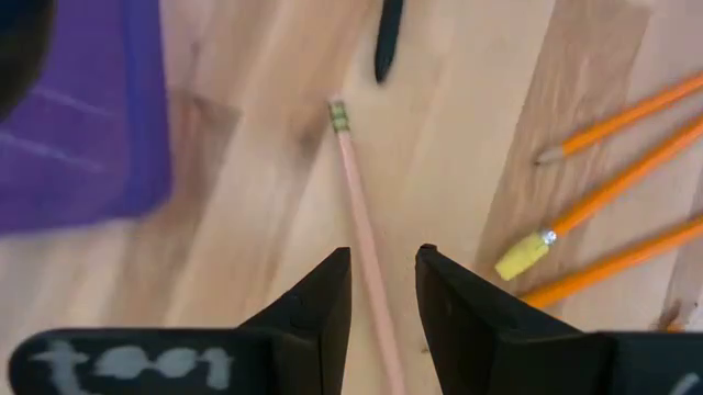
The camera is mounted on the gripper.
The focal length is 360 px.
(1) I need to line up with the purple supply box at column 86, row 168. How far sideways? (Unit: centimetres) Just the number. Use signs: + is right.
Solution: -14.3
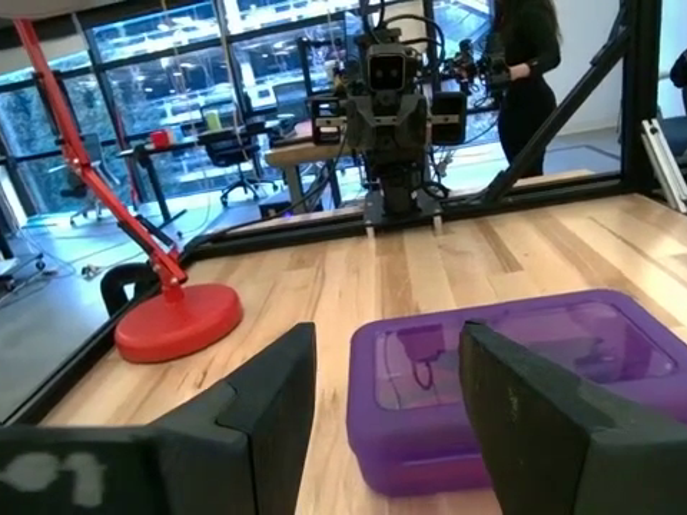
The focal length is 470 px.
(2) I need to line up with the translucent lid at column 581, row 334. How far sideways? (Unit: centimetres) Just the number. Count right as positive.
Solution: 15.4
